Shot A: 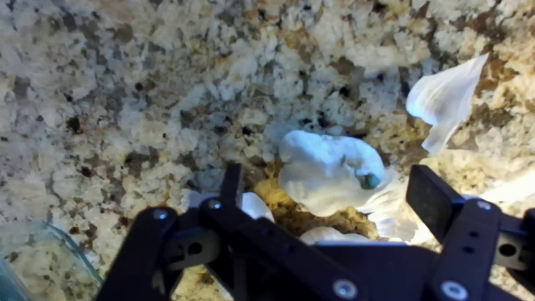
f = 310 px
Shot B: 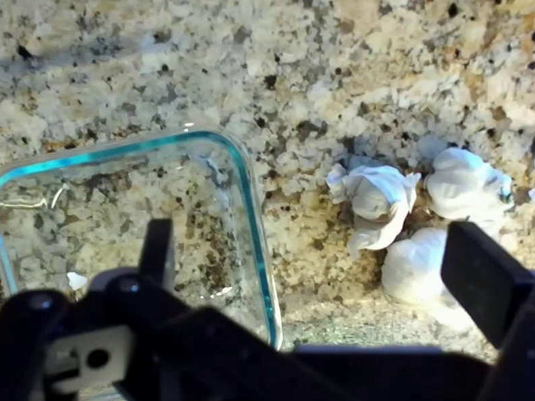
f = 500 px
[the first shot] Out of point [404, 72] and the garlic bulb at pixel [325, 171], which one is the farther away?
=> point [404, 72]
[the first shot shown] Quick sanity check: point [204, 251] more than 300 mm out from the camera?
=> no
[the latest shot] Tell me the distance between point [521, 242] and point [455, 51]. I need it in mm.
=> 147 mm
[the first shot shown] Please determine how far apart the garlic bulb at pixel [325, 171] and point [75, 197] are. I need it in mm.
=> 154 mm
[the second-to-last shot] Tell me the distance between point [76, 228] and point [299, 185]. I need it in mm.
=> 147 mm
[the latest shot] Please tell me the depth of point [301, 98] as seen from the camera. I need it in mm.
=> 347 mm
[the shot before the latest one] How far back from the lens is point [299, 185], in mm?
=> 145 mm
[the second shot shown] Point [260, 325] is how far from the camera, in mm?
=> 378 mm
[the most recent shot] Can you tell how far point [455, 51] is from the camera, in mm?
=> 349 mm
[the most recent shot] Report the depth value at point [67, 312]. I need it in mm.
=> 105 mm
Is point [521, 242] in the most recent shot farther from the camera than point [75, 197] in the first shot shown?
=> yes
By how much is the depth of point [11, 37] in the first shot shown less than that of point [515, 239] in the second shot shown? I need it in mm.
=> 208 mm
